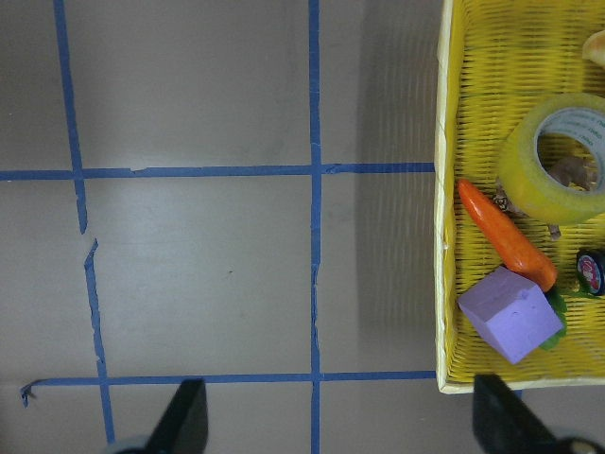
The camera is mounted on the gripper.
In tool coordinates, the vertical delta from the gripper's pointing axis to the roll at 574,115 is 13.4 cm up.
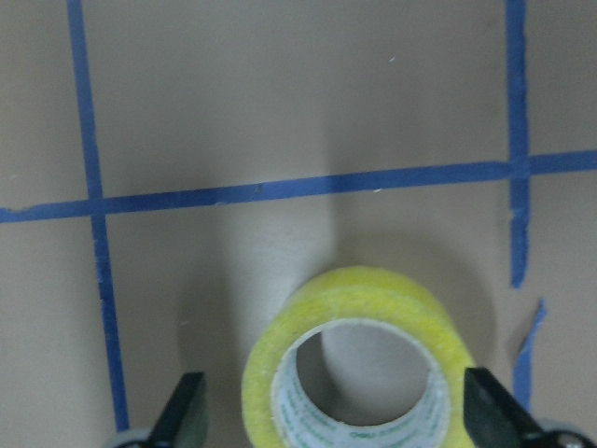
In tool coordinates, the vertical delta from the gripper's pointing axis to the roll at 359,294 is 2.4 cm up.
